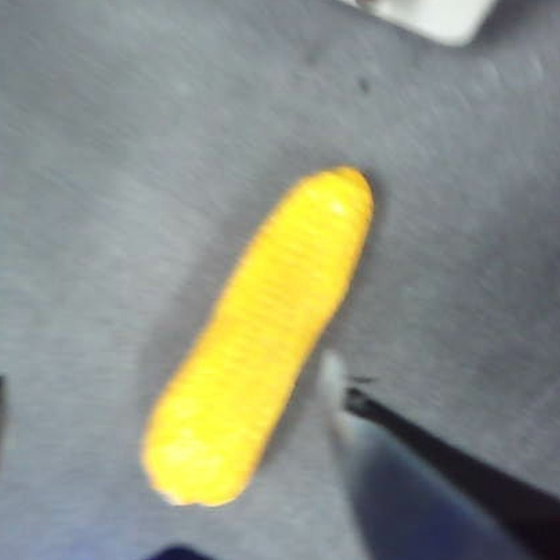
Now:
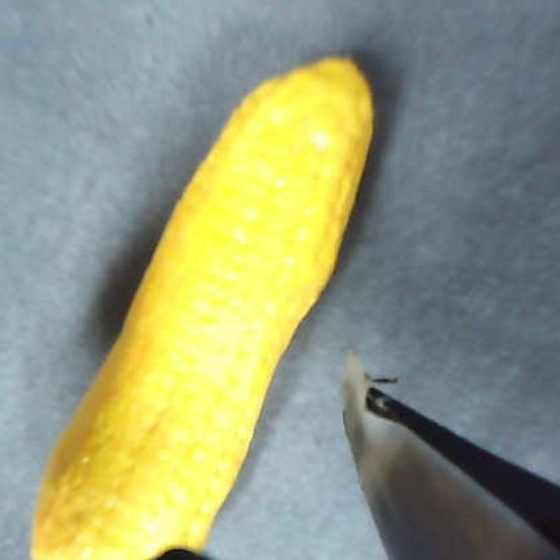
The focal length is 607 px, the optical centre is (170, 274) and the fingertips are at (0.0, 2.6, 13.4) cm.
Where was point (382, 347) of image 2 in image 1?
[380, 351]
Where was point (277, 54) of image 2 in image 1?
[313, 165]
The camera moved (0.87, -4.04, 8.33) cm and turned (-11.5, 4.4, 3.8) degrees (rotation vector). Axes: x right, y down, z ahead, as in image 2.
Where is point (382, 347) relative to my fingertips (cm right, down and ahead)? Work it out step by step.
In image 1: (380, 351)
Lens distortion: small
Corrected for the turn = (380, 351) rotated by (11.5, -4.4, -3.8) degrees = (329, 216)
Disparity in y = 216 − 347 = -131 px
Pixels from centre = 216 − 274 = -58 px
Depth = (focal length × move down − pixels from centre × move ahead) / disparity = (607 × (-4.04) − (-58) × 8.33) / (-131) = (-2452.28 − (-483.14)) / (-131) = -1969.14 / (-131) = 15.0 cm
Right of the camera = (x − centre x) × depth / focal length = (382 − 170) × 15.0 / 607 = 5.2 cm
Down from the camera = (y − centre y) × depth / focal length = (347 − 274) × 15.0 / 607 = 1.8 cm
From the fingertips = (right, down, depth) − fingertips = (5.2, 1.8, 15.0) − (0.0, 2.6, 13.4) = (5.2, -0.8, 1.6) cm
Between the fingers? no
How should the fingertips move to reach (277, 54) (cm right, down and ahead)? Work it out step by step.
In image 1: (313, 165)
Lens distortion: small
Corrected for the turn = (313, 165) rotated by (11.5, -4.4, -3.8) degrees = (260, 27)
Disparity in y = 27 − 54 = -27 px
Pixels from centre = 27 − 274 = -247 px
Depth = (focal length × move down − pixels from centre × move ahead) / disparity = (607 × (-4.04) − (-247) × 8.33) / (-27) = (-2452.28 − (-2057.51)) / (-27) = -394.77 / (-27) = 14.6 cm
Right of the camera = (x − centre x) × depth / focal length = (277 − 170) × 14.6 / 607 = 2.6 cm
Down from the camera = (y − centre y) × depth / focal length = (54 − 274) × 14.6 / 607 = -5.3 cm
From the fingertips = (right, down, depth) − fingertips = (2.6, -5.3, 14.6) − (0.0, 2.6, 13.4) = (2.6, -7.9, 1.2) cm
Between the fingers? no
